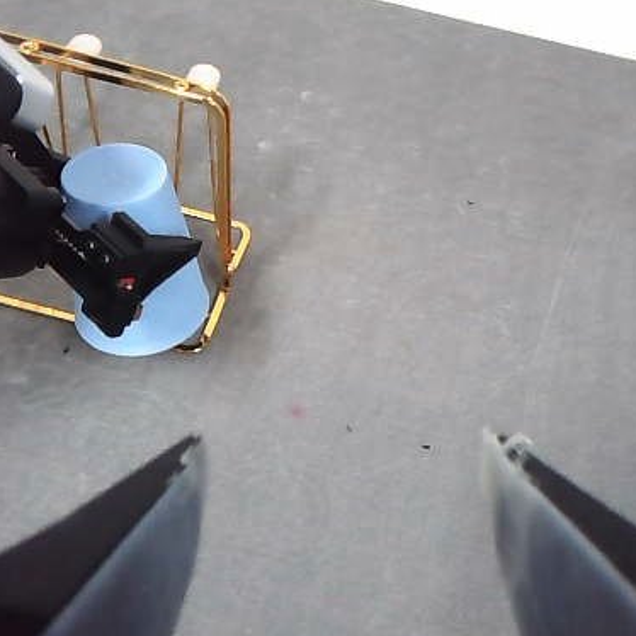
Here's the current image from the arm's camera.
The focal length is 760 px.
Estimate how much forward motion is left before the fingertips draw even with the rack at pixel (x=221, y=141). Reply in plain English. 33.3 cm or so.
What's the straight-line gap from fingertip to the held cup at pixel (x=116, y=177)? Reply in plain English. Close to 27.5 cm.
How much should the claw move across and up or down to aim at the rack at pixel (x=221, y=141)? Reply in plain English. Jog 7.9 cm left and 0.1 cm up.
